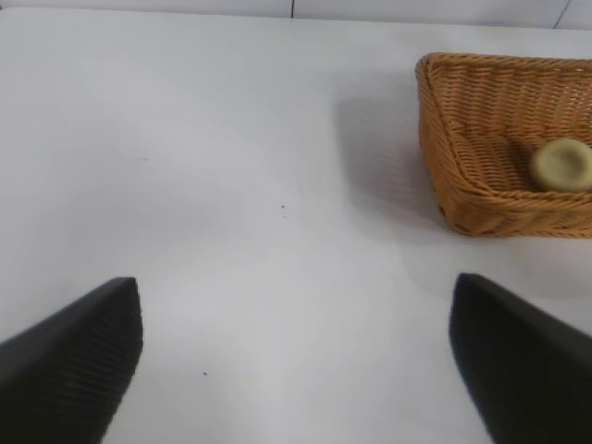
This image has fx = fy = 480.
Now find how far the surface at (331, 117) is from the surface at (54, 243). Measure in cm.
Roughly 31.2 centimetres.
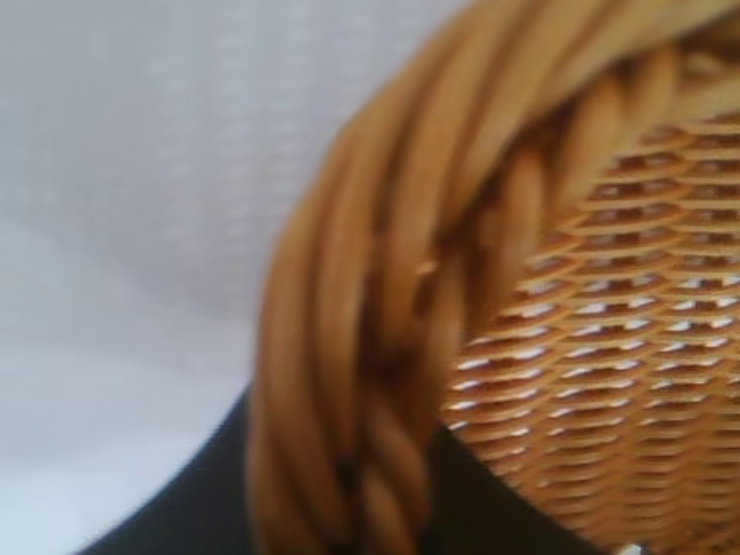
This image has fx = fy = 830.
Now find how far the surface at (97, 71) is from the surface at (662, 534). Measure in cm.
Roughly 17.5 centimetres.
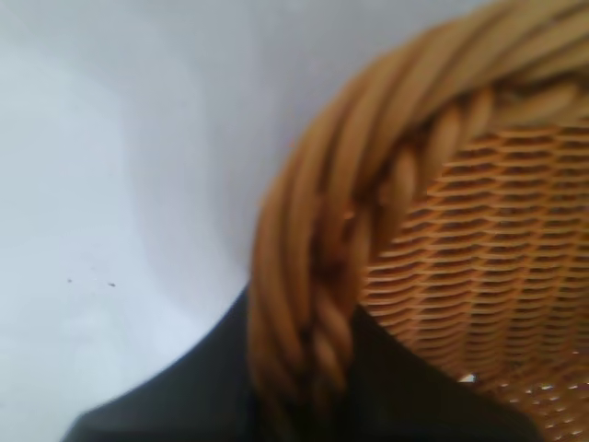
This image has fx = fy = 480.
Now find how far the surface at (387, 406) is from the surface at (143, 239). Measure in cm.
Roughly 13.9 centimetres.
